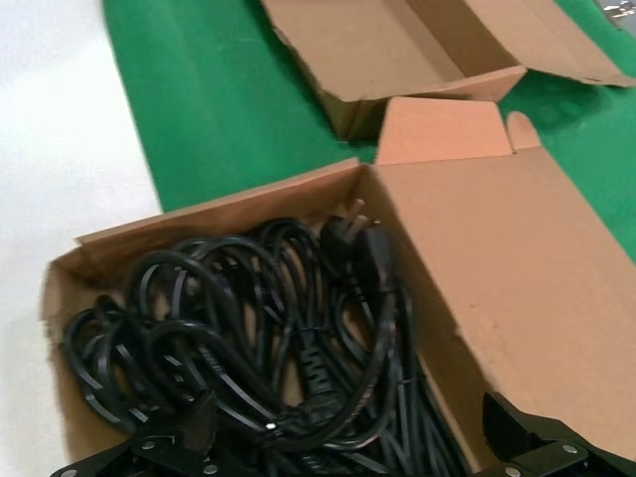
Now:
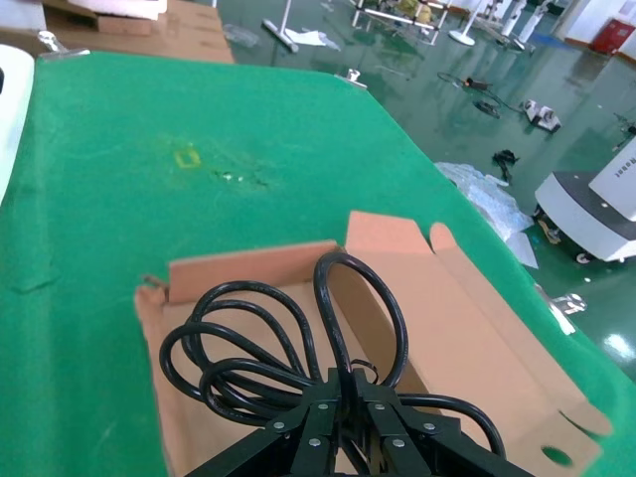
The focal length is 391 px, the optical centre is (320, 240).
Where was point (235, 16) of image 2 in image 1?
out of view
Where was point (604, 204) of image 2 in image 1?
out of view
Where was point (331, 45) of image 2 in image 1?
out of view
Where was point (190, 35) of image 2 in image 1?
out of view
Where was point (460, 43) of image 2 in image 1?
out of view
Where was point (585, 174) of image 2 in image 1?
out of view
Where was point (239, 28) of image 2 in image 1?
out of view
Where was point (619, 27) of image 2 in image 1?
out of view
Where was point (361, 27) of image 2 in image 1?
out of view
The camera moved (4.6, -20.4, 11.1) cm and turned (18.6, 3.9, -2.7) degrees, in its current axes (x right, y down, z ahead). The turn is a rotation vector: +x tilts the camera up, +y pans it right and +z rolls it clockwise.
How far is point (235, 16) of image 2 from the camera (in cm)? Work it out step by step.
Match in image 1: out of view, so can't triangulate
Depth ≈ 312.1 cm
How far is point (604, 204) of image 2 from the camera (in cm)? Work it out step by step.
Match in image 1: out of view, so can't triangulate
Depth ≈ 196.9 cm
